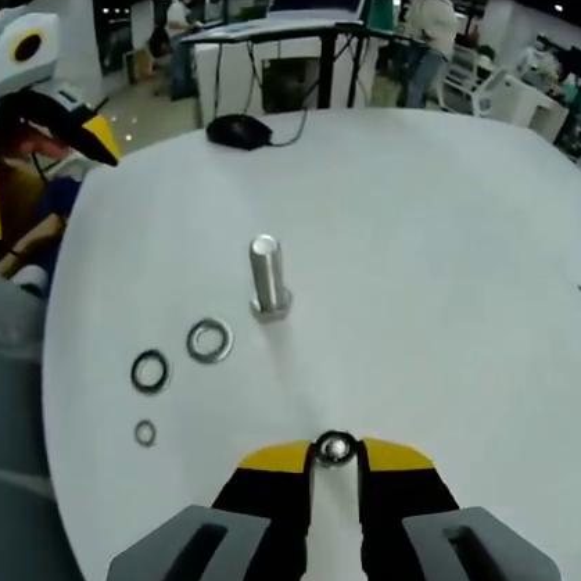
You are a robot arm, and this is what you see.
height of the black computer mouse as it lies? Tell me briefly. It's 3.4 cm tall.
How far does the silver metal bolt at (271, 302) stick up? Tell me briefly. I'd say 6.8 cm.
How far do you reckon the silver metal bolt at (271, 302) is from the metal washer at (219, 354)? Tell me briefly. Roughly 5.3 cm.
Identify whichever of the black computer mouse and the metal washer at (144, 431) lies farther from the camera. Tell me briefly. The black computer mouse is deeper.
